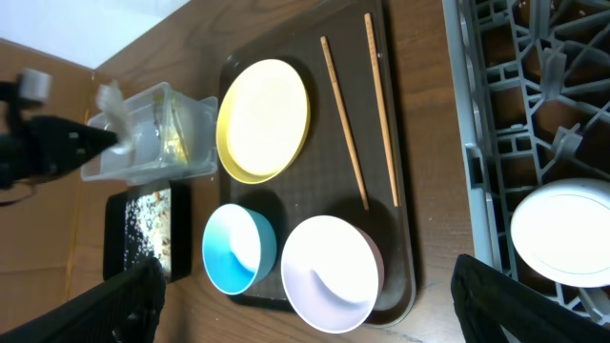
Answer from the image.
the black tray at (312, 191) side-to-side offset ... 1.1 cm right
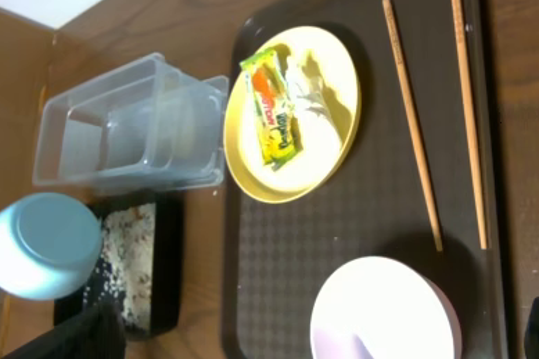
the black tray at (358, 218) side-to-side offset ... 3.6 cm right
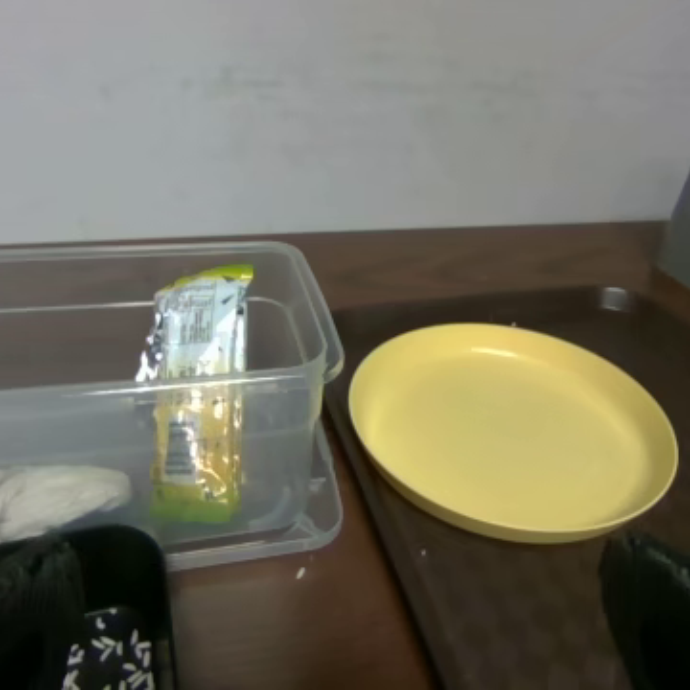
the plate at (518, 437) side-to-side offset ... 10.6 cm right
